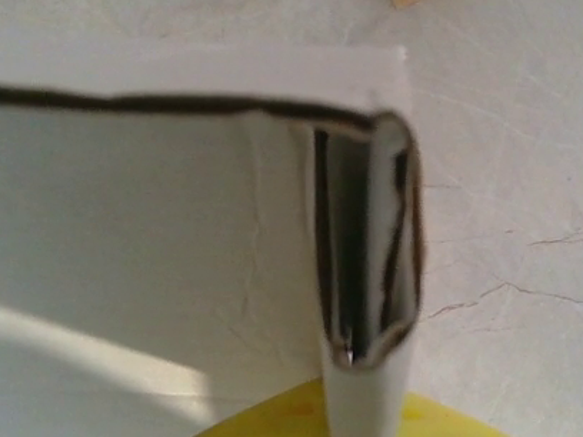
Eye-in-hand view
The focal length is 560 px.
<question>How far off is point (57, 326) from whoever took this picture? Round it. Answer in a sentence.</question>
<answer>The distance between the lens and point (57, 326) is 16 centimetres.</answer>
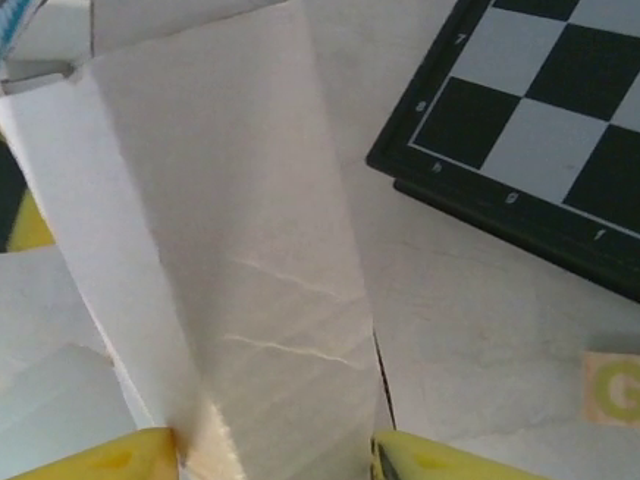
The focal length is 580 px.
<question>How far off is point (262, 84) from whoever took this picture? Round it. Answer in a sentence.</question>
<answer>The distance between the lens and point (262, 84) is 7 centimetres.</answer>
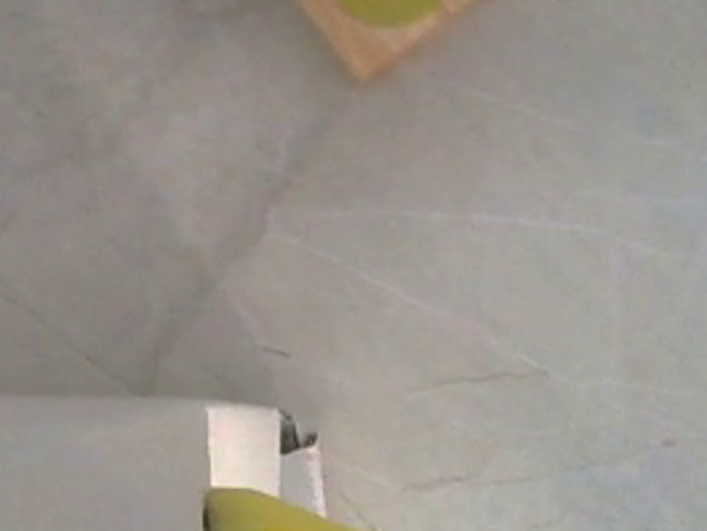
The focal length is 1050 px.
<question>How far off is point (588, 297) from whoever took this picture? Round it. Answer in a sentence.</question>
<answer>The distance between the lens and point (588, 297) is 19 centimetres.</answer>
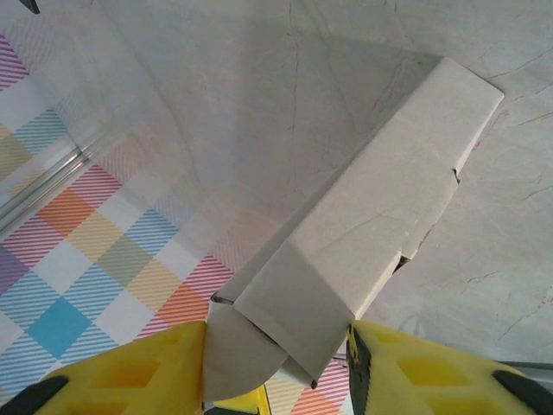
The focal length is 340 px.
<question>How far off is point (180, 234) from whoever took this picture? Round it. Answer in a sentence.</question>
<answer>The distance between the lens and point (180, 234) is 79 centimetres.</answer>
